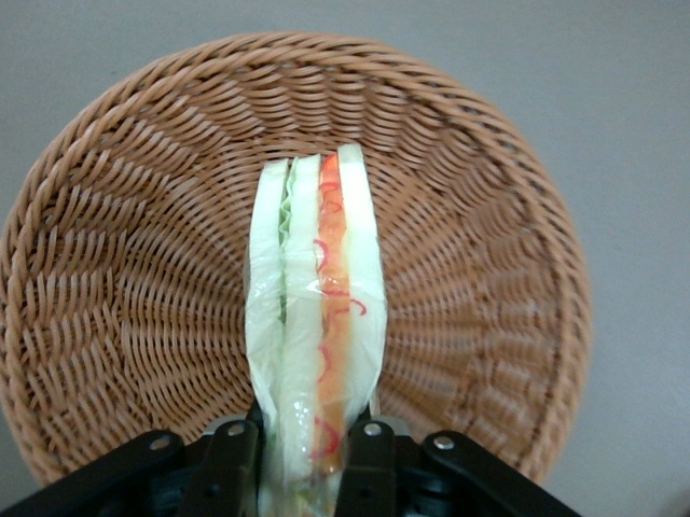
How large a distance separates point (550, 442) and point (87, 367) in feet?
0.827

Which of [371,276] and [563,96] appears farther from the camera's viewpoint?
[563,96]

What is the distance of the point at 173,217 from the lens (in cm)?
23.5

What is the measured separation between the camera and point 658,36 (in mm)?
249

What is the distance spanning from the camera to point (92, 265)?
8.90 inches

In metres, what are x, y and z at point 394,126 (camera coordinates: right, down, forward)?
(0.024, -0.071, 0.216)

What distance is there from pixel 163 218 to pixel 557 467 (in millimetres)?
300

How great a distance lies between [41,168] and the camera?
19.1 cm

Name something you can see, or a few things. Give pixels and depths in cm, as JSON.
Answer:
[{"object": "basket", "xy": [119, 280], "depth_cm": 24.1}, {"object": "sandwich", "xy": [317, 323], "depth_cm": 14.1}]

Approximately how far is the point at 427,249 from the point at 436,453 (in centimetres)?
14.9

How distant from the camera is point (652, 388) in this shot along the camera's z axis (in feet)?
0.910

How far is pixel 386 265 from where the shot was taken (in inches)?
9.52

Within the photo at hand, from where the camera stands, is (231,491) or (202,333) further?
(202,333)

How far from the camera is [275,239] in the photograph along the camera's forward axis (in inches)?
6.16

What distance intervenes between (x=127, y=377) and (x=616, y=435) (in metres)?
0.317

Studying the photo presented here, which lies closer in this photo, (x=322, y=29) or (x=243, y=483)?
(x=243, y=483)

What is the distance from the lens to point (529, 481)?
0.310 feet

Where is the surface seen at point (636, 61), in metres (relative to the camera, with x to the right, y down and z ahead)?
(0.174, -0.122, 0.250)
